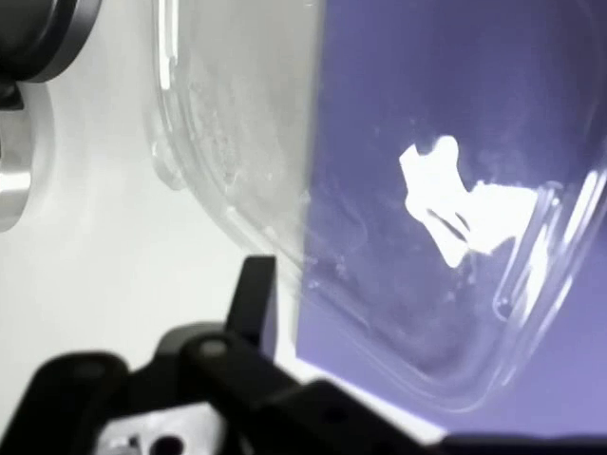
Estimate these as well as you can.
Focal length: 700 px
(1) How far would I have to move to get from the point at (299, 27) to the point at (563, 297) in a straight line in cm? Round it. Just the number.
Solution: 13
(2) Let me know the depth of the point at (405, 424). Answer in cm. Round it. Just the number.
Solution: 23
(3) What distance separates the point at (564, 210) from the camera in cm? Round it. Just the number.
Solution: 19
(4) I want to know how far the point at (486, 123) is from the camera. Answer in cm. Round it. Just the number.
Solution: 20
